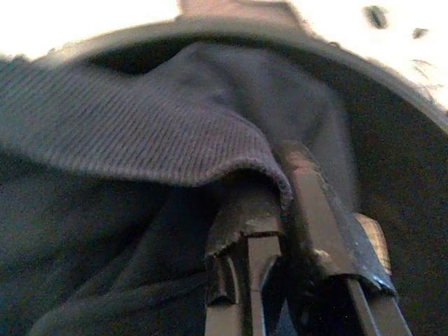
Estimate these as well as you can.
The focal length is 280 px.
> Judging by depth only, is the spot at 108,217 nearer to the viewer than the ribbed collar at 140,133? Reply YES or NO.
NO
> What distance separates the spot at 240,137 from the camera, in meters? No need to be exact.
0.06 m
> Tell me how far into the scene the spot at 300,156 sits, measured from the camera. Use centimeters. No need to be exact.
7 cm
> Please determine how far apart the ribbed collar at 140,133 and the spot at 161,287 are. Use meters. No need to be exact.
0.05 m
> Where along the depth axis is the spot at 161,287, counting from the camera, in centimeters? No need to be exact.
8 cm
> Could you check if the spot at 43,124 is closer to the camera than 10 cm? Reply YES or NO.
YES
